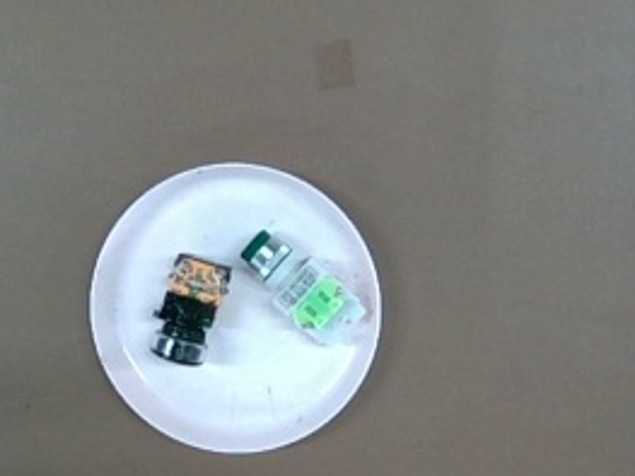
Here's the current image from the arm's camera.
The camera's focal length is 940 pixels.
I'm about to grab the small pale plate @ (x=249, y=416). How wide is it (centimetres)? 18.8
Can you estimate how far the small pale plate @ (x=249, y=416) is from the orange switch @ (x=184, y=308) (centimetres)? 8.8
